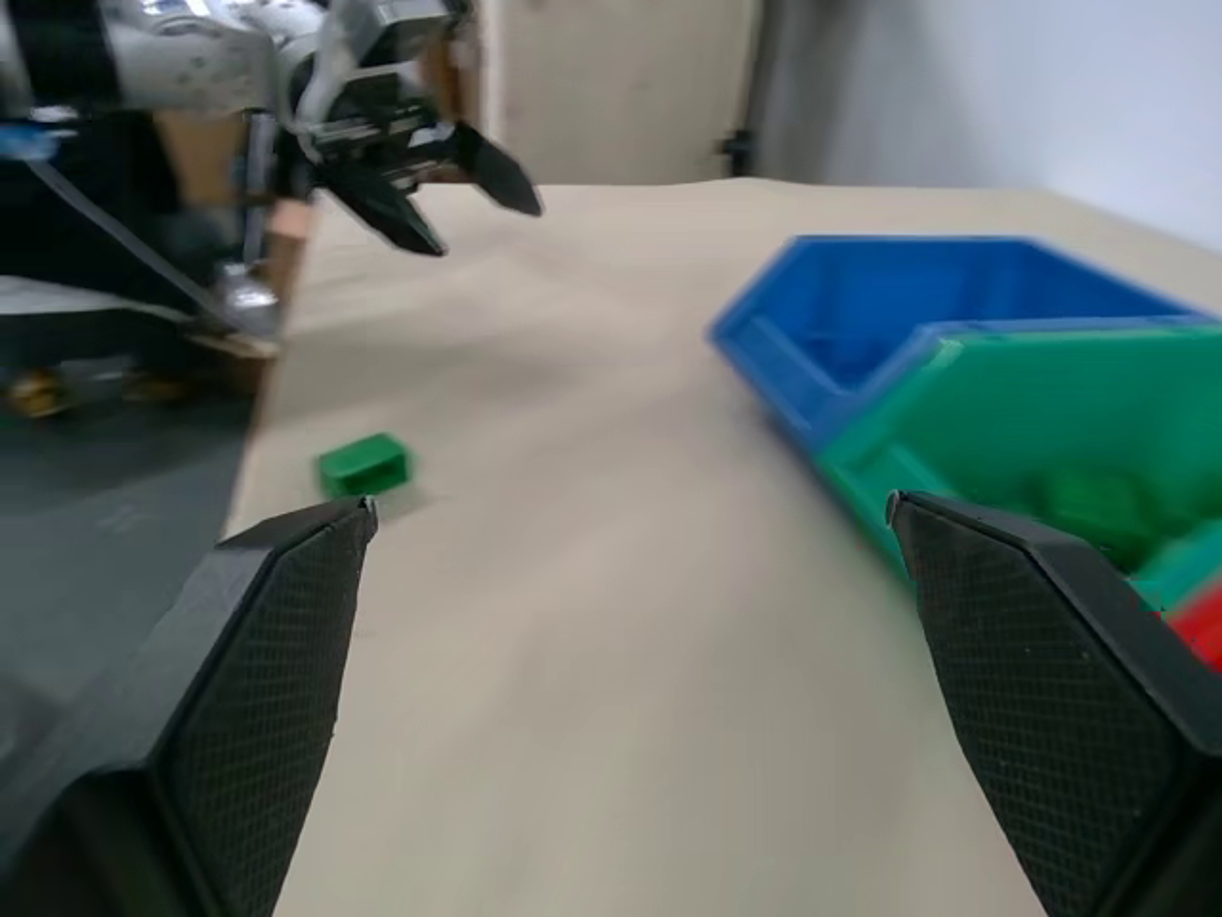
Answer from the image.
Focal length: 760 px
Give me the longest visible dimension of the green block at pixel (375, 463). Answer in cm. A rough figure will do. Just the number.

3

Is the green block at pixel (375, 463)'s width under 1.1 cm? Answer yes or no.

No

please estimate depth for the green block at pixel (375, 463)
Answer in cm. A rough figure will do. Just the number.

28

